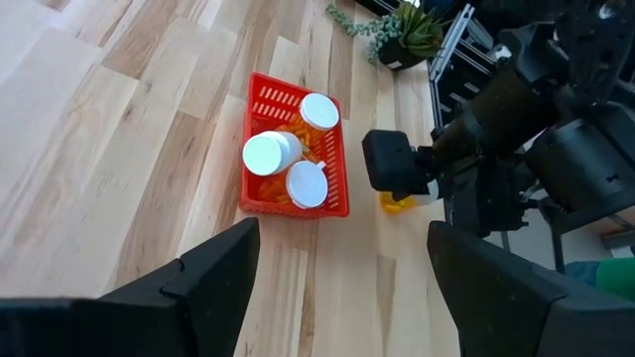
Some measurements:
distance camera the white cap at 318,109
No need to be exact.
approximately 36 centimetres

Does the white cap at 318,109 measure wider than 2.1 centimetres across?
yep

